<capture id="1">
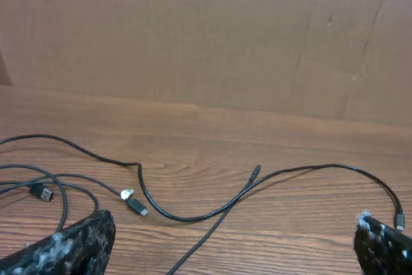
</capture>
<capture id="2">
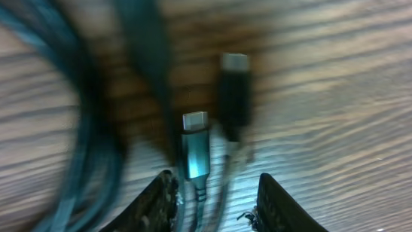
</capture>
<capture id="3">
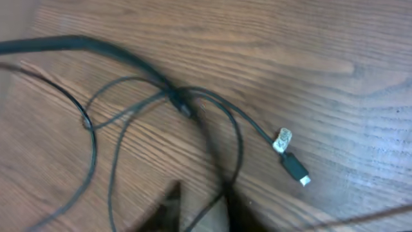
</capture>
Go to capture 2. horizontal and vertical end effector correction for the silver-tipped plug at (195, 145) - 1.0cm to the left, 1.2cm up
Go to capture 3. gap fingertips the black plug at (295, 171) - 10.8cm
